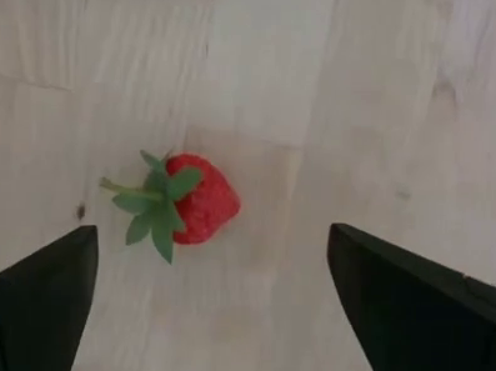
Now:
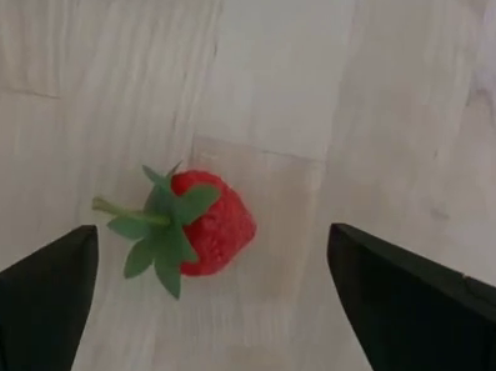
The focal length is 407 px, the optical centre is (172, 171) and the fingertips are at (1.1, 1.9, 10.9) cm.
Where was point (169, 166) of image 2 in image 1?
[164, 151]
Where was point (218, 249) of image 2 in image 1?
[204, 221]
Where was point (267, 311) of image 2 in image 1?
[250, 276]
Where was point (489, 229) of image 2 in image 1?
[447, 208]
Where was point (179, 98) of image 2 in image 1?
[175, 90]
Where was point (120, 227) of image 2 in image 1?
[122, 203]
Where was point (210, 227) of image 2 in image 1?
[198, 203]
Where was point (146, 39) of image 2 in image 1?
[146, 37]
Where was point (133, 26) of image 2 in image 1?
[134, 26]
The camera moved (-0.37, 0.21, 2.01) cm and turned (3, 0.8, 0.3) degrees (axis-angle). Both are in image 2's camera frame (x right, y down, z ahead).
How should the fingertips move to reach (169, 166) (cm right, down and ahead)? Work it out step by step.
Same point in image 1: (164, 151)
Lens distortion: small, but the point shifts too little to triangulate reliably
Estimated depth ≈ 13.9 cm
Right of the camera = (x - centre x) * depth / focal length = (169 - 172) * 13.9 / 407 = -0.1 cm
Down from the camera = (y - centre y) * depth / focal length = (166 - 171) * 13.9 / 407 = -0.2 cm
From the fingertips = (right, down, depth) - fingertips = (-0.1, -0.2, 13.9) - (1.1, 1.9, 10.9) = (-1.2, -2.1, 3.0) cm
Is that point where the fingertips would close? no
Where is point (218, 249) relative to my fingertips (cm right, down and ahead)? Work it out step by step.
Same point in image 1: (204, 221)
Lens distortion: small
Without the rotation = (204, 221) rotated by (-3, -0.8, -0.3) degrees = (199, 243)
Shift in x = 199 - 218 = -19 px
Pixels from centre = 199 - 172 = 27 px
Depth = (focal length * move right - pixels from centre * move ahead) / shift = (407 * (-0.37) - 27 * 2.01) / (-19) = (-150.59 - 54.27) / (-19) = -204.86 / (-19) = 10.8 cm
Right of the camera = (x - centre x) * depth / focal length = (218 - 172) * 10.8 / 407 = 1.2 cm
Down from the camera = (y - centre y) * depth / focal length = (249 - 171) * 10.8 / 407 = 2.1 cm
From the fingertips = (right, down, depth) - fingertips = (1.2, 2.1, 10.8) - (1.1, 1.9, 10.9) = (0.1, 0.2, -0.1) cm
Is that point where the fingertips would close? yes
